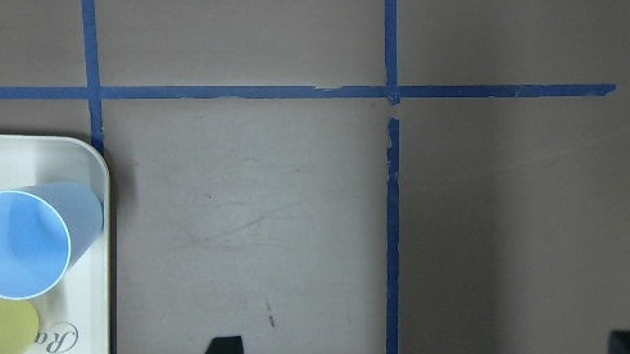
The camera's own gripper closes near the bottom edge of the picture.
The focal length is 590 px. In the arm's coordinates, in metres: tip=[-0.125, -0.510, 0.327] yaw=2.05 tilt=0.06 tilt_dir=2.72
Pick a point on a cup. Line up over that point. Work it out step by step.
Cup: pixel (27, 234)
Spot straight below the gripper: (376, 172)
Offset right in the image ≈ -0.275 m
Offset up in the image ≈ -0.039 m
Image right, in the arm's axes = (cos(yaw), sin(yaw)) = (cos(2.05), sin(2.05)) = (-0.461, 0.887)
Image up, in the arm's axes = (-sin(yaw), cos(yaw)) = (-0.887, -0.461)
Move = offset right × image right + offset up × image up = -0.275 × (-0.461, 0.887) + (-0.039) × (-0.887, -0.461) = (0.161, -0.226) m
New position = tip + move = (-0.125, -0.510) + (0.161, -0.226) = (0.036, -0.736) m
Length of the move = √(0.161² + (-0.226)²) = 0.277 m
Lined up to begin with (within 0.02 m)? 0.277 ≥ 0.02, so no
